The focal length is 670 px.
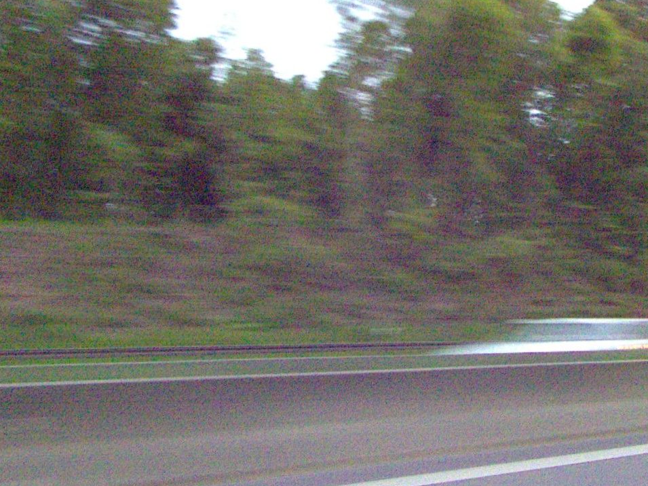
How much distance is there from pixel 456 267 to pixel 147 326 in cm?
1990

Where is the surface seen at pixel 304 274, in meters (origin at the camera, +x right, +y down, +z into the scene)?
(-1.01, 1.65, 36.28)

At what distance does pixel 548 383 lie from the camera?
714cm

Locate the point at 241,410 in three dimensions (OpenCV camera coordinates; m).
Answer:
(-0.69, 1.37, 5.69)

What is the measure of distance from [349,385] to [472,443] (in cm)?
144

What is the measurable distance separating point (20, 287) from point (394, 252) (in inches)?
821

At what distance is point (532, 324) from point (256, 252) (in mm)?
15610

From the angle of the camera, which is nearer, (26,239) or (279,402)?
(279,402)

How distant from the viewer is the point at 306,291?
3464 centimetres

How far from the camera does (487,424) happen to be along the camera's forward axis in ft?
22.0

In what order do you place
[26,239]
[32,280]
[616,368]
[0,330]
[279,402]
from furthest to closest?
1. [26,239]
2. [32,280]
3. [0,330]
4. [616,368]
5. [279,402]

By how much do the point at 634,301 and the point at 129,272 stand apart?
31881mm

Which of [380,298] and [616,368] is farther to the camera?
[380,298]

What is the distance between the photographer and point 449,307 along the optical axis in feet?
119

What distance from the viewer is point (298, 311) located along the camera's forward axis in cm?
3200

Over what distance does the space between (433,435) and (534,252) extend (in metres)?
42.5

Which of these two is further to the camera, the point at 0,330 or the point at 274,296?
the point at 274,296

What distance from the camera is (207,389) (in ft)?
18.5

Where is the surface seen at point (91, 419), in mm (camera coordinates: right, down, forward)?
(-1754, 1300, 5221)

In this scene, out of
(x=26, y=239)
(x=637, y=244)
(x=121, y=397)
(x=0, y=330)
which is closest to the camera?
(x=121, y=397)

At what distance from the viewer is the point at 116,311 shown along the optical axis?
28988 mm

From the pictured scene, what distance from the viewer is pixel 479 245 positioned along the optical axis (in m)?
38.9

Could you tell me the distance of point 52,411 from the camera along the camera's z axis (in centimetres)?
511
